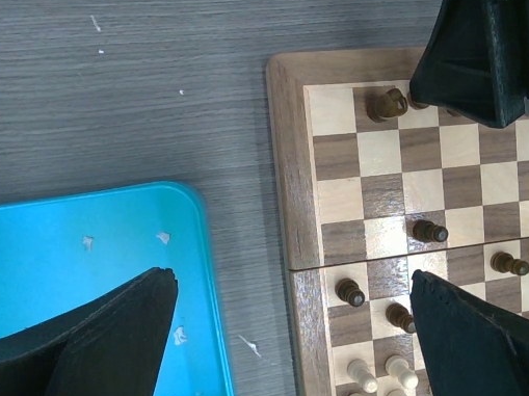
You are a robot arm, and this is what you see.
Before the grasp: does the board square at (x=419, y=142) fit within a 4.1 cm grip aperture? (yes/no) yes
Find the distance between the dark pawn at (x=347, y=290) and the camera. Measure in centimeters. Leave out the unit. 27.7
what is distance of the blue tray to the camera
Measure in centimeters. Leave out the unit. 27.0
